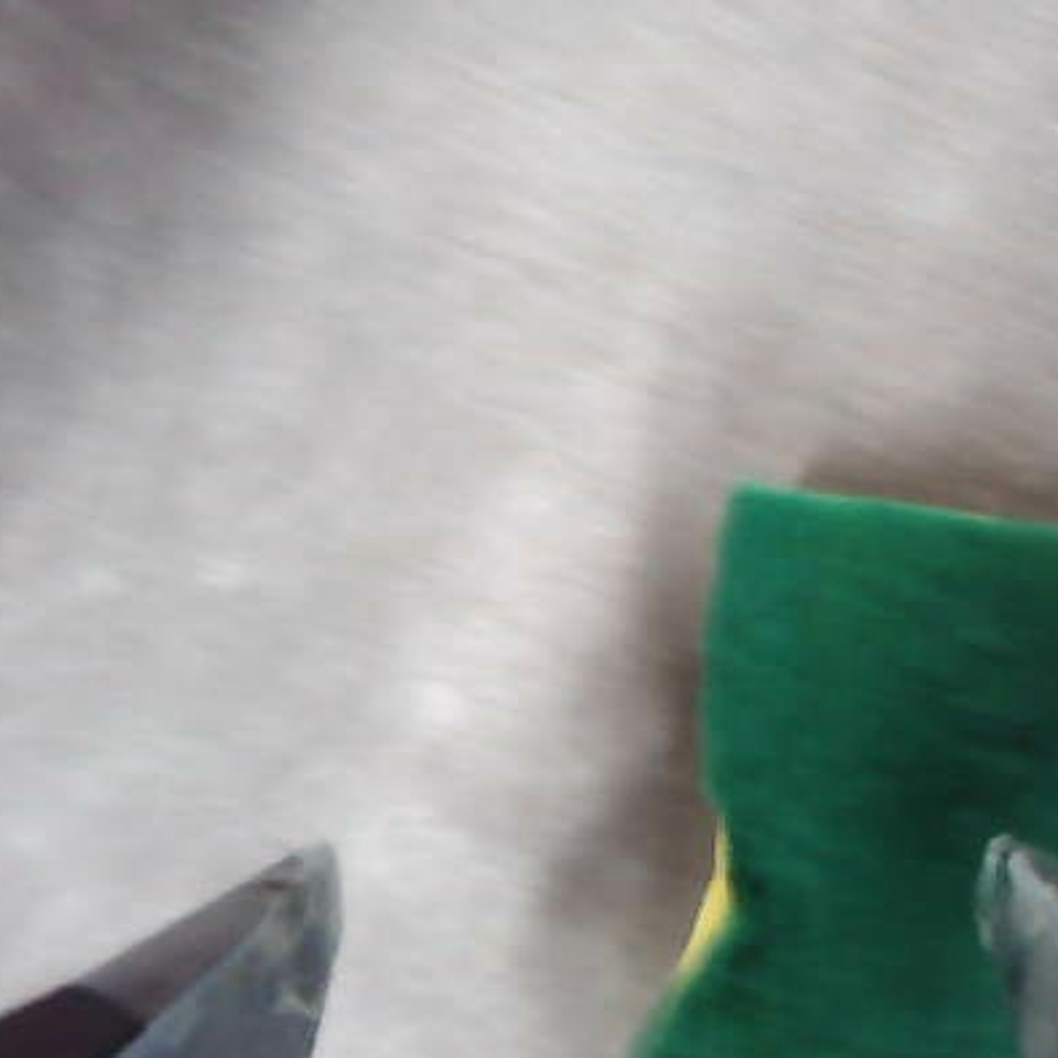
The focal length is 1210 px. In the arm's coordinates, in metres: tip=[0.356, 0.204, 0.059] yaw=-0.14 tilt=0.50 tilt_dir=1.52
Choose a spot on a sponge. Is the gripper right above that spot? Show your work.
Sponge: at (935, 683)
Where the gripper would land: (680, 852)
Offset right in the picture ~ 0.037 m
Offset up in the picture ~ 0.025 m
Picture right, in the arm's axes = (cos(yaw), sin(yaw)) = (cos(-0.14), sin(-0.14)) = (0.990, -0.140)
Picture up, in the arm's axes = (-sin(yaw), cos(yaw)) = (0.140, 0.990)
Move = offset right * picture right + offset up * picture up = 0.037 * (0.990, -0.140) + 0.025 * (0.140, 0.990) = (0.040, 0.020) m
New position = tip + move = (0.356, 0.204) + (0.040, 0.020) = (0.396, 0.224) m
Distance to move = sqrt(0.040**2 + 0.020**2) = 0.045 m
Lined up (within 0.02 m)? 0.045 >= 0.02, so no
